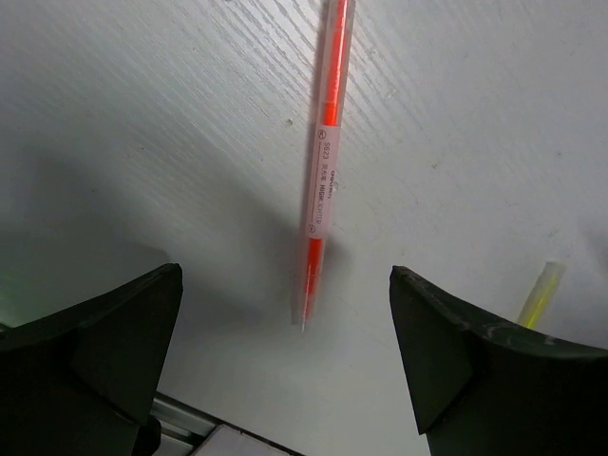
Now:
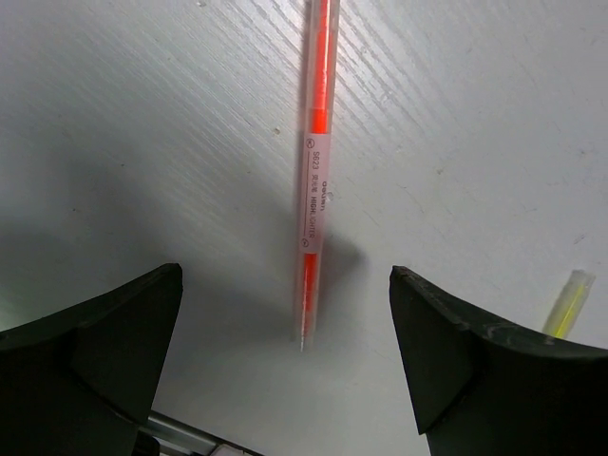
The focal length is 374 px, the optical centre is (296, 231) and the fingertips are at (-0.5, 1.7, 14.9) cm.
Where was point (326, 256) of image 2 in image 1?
[328, 243]
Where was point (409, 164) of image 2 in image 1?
[408, 158]
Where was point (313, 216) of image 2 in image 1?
[320, 203]
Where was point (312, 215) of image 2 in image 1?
[320, 202]
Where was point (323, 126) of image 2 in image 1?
[334, 119]
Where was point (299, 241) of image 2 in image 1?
[306, 227]
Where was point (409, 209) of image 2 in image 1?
[406, 200]
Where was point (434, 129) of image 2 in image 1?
[431, 126]
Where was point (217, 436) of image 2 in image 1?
[215, 416]
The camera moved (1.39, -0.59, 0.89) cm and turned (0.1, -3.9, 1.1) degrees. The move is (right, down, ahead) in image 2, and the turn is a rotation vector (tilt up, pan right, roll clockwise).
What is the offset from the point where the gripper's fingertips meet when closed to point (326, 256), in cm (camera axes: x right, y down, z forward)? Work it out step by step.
In image 1: (328, 243)
Lens distortion: small
Without the rotation = (328, 243) rotated by (-0.1, 3.9, -1.1) degrees = (354, 243)
Disparity in x = 354 - 326 = 28 px
Pixels from centre = 354 - 296 = 58 px
Depth = (focal length * move right - pixels from centre * move ahead) / disparity = (374 * 1.39 - 58 * 0.89) / 28 = (519.86 - 51.62) / 28 = 468.24 / 28 = 16.7 cm
Right of the camera = (x - centre x) * depth / focal length = (326 - 296) * 16.7 / 374 = 1.3 cm
Down from the camera = (y - centre y) * depth / focal length = (256 - 231) * 16.7 / 374 = 1.1 cm
Offset = (right, down, depth) - fingertips = (1.3, 1.1, 16.7) - (-0.5, 1.7, 14.9) = (1.8, -0.6, 1.8) cm
Between the fingers? no
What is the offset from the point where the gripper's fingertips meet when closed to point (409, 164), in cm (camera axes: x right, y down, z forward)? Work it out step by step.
In image 1: (408, 158)
Lens distortion: small
Without the rotation = (408, 158) rotated by (-0.1, 3.9, -1.1) degrees = (435, 155)
Disparity in x = 435 - 409 = 26 px
Pixels from centre = 435 - 296 = 139 px
Depth = (focal length * move right - pixels from centre * move ahead) / disparity = (374 * 1.39 - 139 * 0.89) / 26 = (519.86 - 123.71) / 26 = 396.15 / 26 = 15.2 cm
Right of the camera = (x - centre x) * depth / focal length = (409 - 296) * 15.2 / 374 = 4.6 cm
Down from the camera = (y - centre y) * depth / focal length = (164 - 231) * 15.2 / 374 = -2.7 cm
Offset = (right, down, depth) - fingertips = (4.6, -2.7, 15.2) - (-0.5, 1.7, 14.9) = (5.1, -4.4, 0.3) cm
Between the fingers? no
